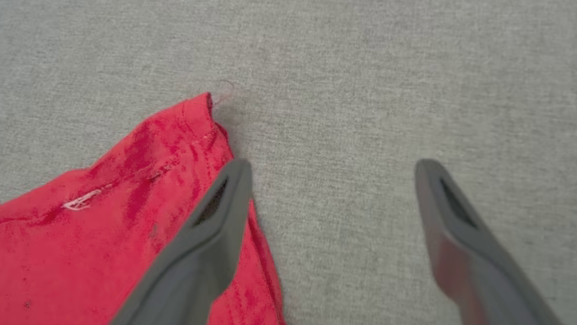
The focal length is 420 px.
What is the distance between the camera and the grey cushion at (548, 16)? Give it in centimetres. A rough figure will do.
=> I'd say 19 cm.
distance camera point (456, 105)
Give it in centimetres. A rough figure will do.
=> It's 18 cm away.
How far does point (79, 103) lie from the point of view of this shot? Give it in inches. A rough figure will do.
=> Looks like 9 in.
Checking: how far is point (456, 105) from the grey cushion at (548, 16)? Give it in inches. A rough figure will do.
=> Estimated: 3 in.
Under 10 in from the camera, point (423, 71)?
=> Yes
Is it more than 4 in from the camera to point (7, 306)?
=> Yes
